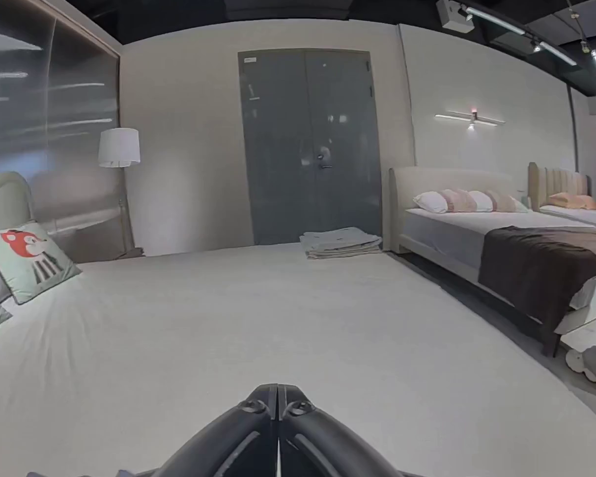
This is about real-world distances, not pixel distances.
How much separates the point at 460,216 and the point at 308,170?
156.3 centimetres

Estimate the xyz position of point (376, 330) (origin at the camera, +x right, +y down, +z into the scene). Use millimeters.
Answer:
(159, 183, 527)

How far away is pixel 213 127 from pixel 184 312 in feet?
8.310

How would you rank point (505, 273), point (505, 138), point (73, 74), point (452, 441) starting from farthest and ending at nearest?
point (505, 138) → point (73, 74) → point (505, 273) → point (452, 441)

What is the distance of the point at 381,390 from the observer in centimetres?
35.5

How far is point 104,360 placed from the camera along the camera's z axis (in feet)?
1.407

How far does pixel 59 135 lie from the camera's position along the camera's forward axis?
5.143ft

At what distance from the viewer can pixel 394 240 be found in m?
2.998

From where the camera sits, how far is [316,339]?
1.678ft

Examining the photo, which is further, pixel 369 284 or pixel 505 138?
pixel 505 138

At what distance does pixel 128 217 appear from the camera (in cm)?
270.2

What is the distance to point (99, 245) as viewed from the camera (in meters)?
2.081

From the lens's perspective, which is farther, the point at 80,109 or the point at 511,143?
the point at 511,143

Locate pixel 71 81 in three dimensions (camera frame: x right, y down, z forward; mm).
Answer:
(-1911, -1431, 1646)

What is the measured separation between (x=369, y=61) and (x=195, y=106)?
198.0cm

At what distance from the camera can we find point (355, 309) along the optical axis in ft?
2.045

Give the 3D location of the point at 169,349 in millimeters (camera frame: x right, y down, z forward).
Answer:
(-253, 215, 480)

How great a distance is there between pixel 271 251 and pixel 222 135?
1998 millimetres

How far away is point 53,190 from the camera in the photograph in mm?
1509

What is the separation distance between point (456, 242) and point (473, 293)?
1.292 feet

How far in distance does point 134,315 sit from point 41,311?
43.2cm

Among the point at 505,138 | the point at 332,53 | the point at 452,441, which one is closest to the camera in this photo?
the point at 452,441

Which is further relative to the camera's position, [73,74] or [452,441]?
[73,74]
